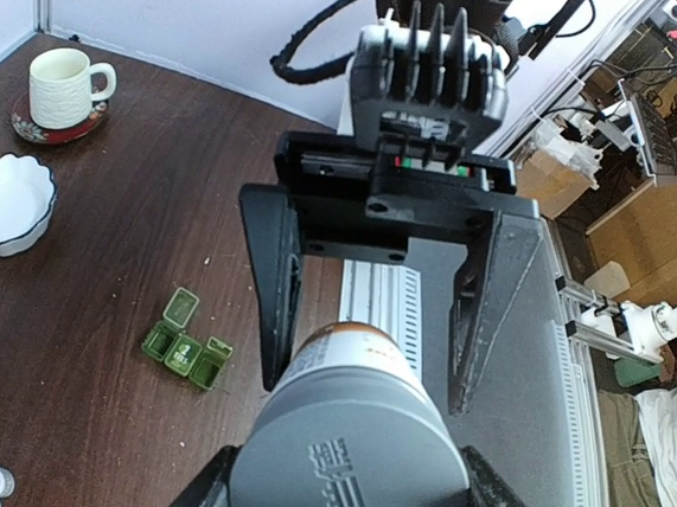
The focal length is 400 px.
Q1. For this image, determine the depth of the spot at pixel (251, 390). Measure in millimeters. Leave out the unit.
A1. 420

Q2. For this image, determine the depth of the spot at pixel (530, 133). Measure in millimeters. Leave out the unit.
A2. 734

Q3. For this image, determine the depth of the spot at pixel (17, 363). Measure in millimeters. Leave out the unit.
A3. 314

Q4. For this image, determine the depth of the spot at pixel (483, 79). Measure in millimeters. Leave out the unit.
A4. 75

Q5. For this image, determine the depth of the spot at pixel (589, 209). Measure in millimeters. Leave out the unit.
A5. 3037

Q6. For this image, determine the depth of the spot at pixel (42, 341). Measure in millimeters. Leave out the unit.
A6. 339

